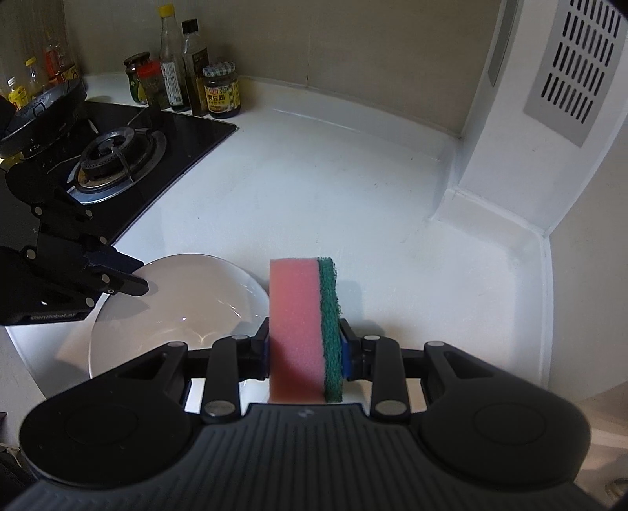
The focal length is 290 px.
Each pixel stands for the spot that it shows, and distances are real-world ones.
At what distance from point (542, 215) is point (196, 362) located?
1.275 ft

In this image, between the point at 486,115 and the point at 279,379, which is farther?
the point at 486,115

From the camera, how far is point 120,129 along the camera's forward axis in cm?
41.2

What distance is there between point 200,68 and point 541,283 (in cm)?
62.4

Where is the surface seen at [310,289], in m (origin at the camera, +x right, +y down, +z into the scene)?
(0.002, 0.015, 0.121)

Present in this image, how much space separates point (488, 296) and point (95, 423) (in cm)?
36.6

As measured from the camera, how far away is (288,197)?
0.376m

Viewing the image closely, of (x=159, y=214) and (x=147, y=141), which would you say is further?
(x=147, y=141)

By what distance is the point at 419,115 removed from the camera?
1.344ft

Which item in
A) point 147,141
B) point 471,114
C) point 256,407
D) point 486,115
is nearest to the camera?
point 256,407

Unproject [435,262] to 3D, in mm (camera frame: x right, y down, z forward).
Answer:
(155, 11, 322)

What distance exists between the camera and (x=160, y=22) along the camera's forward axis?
17.48 inches

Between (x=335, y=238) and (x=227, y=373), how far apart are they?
0.279 m

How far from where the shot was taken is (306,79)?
0.454 meters

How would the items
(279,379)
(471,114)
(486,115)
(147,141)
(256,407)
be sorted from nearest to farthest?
(256,407)
(279,379)
(486,115)
(471,114)
(147,141)

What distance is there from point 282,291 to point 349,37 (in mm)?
430

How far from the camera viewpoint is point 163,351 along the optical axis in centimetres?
7.8

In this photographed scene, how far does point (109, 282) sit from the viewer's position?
177 mm

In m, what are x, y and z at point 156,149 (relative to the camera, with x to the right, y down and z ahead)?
(-0.252, -0.176, 0.428)

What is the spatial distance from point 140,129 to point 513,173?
574 mm

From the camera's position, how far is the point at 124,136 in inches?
15.68

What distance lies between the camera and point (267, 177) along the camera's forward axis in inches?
15.74

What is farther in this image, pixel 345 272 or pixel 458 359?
pixel 345 272
